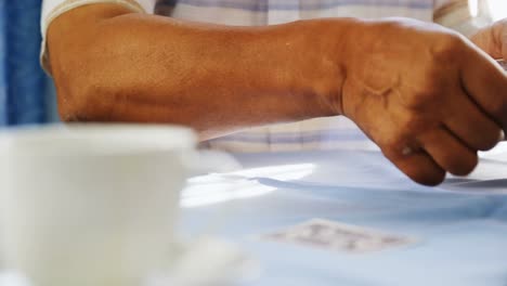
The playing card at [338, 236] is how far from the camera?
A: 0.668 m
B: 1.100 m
A: 0.668 m
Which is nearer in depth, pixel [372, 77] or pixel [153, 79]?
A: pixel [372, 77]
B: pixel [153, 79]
A: pixel [372, 77]
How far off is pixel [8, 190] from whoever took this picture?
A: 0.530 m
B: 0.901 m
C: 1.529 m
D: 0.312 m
A: 0.530 m
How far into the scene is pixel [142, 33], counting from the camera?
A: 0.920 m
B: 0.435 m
A: 0.920 m
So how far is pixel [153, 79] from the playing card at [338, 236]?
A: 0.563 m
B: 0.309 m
B: 0.309 m
